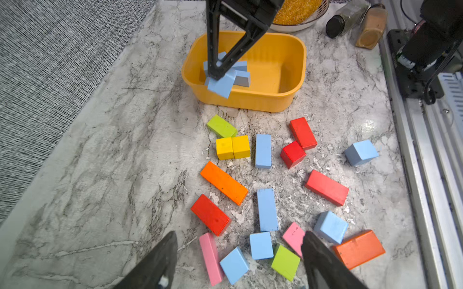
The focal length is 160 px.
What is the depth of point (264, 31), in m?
0.159
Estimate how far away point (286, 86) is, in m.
0.357
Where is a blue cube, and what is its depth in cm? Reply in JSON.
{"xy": [360, 153], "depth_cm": 26.0}
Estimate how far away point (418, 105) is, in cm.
31.9
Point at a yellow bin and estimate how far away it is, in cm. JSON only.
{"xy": [275, 57], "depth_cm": 38.2}
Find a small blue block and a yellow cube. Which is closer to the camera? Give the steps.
Small blue block: pixel (235, 265), depth ≈ 21.5 cm
Yellow cube: pixel (241, 149), depth ≈ 28.1 cm
Depths: 21.5 < 28.1
Answer: small blue block
